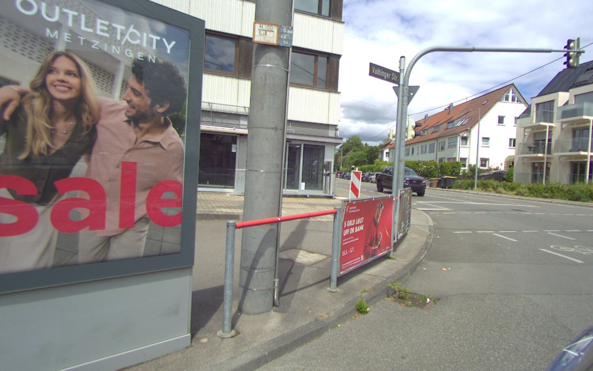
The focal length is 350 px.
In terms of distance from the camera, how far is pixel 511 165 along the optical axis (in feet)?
136

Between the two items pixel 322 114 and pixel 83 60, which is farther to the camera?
pixel 322 114

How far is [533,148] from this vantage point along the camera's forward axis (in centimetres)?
3281

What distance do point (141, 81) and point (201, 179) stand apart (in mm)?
831

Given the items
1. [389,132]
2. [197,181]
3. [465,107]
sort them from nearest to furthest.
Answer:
[197,181] < [389,132] < [465,107]

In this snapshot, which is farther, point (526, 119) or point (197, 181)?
point (526, 119)

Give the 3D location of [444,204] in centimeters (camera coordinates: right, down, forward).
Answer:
(664, 82, 1560)

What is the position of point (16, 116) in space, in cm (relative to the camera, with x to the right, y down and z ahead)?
(-166, -40, 205)

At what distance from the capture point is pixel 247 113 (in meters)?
13.9

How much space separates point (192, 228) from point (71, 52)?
5.24m

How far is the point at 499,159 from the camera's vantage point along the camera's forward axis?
1865 inches

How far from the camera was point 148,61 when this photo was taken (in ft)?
8.26

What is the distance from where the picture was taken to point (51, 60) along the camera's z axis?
7.06ft

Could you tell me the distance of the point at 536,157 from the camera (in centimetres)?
3224

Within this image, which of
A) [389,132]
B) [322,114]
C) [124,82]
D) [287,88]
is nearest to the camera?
[124,82]

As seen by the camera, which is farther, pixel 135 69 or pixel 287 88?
pixel 287 88

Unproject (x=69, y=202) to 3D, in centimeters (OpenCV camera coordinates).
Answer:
(-148, 11, 226)

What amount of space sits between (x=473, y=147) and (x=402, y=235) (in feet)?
149

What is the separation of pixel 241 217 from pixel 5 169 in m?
6.45

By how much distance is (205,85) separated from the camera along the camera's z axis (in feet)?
9.10

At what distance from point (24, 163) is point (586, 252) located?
347 inches

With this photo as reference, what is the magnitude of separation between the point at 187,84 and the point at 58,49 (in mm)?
866

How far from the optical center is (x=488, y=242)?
24.9ft
